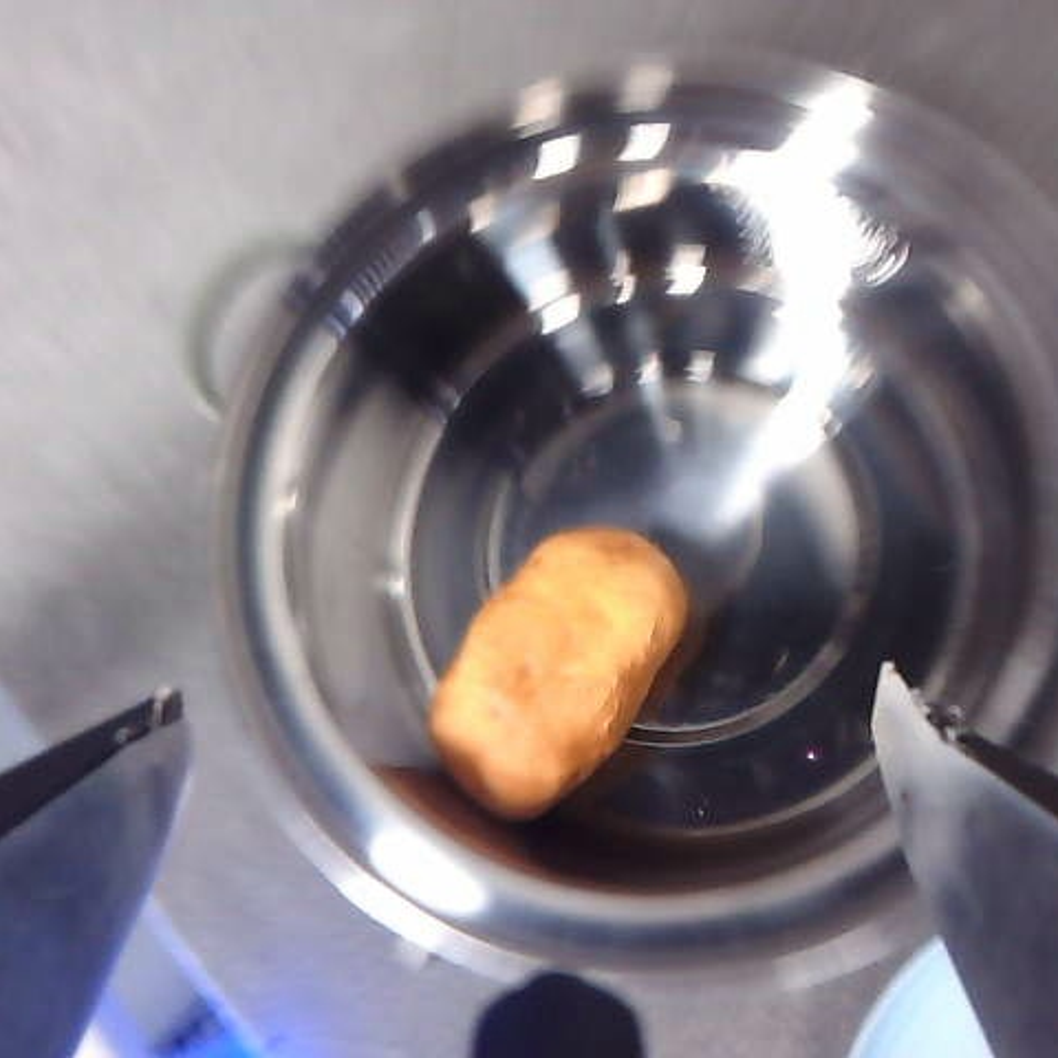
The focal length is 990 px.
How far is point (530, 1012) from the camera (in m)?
0.36
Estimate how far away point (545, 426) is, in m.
0.36
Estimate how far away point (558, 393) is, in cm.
35.8
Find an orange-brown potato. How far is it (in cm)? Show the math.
Pixel: (558, 668)
Edge pixels: (477, 798), (636, 532)
Size in pixels = √((636 − 477)² + (798 − 532)²) = 310 px
Actual size ≈ 9.1 cm
Depth = focal length × actual size ÷ size in pixels = 990 × 9.1 ÷ 310 = 29.1 cm
